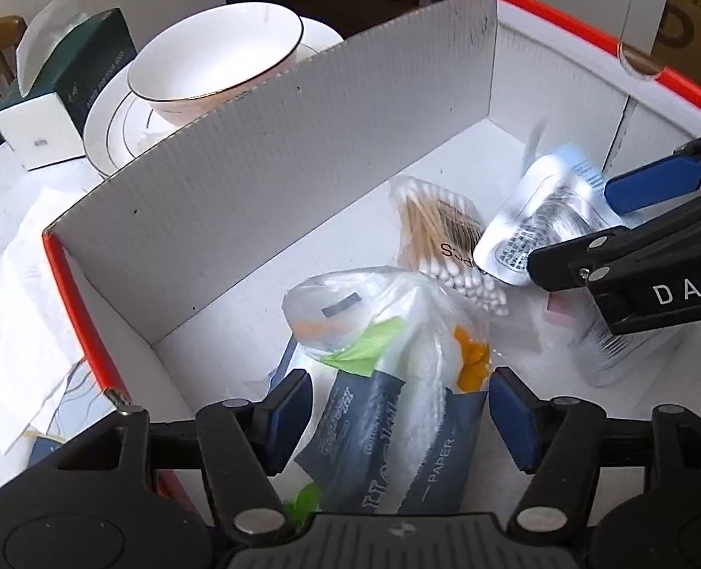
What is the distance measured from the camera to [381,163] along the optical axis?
28.9 cm

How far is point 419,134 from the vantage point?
0.293 m

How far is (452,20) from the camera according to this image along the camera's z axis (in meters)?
0.240

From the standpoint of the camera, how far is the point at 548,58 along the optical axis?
0.244 metres

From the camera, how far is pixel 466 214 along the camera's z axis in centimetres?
25.0

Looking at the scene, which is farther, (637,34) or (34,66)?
(637,34)

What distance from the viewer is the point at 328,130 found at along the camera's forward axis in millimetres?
243

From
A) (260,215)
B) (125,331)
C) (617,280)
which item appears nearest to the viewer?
(617,280)

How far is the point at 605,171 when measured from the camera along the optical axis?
0.260 m

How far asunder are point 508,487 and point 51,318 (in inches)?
11.38

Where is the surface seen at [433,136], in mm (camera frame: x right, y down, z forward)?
(53, -97, 302)

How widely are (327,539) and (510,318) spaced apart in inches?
8.03

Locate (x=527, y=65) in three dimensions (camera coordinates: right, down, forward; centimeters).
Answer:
(10.7, -13.6, 26.1)

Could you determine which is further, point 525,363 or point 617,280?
point 525,363

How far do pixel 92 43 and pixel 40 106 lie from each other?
83 millimetres

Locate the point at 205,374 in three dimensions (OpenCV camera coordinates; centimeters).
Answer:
(-7.8, 4.8, 24.6)

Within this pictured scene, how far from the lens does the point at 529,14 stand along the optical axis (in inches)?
9.14

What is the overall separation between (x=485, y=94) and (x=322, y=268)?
16.6 cm

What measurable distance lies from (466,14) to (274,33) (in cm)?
12.5

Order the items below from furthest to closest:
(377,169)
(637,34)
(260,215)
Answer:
(637,34)
(377,169)
(260,215)

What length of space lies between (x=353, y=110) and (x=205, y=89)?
0.116 meters

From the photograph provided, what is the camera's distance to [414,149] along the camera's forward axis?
30.0 centimetres

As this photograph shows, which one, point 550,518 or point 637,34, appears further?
point 637,34
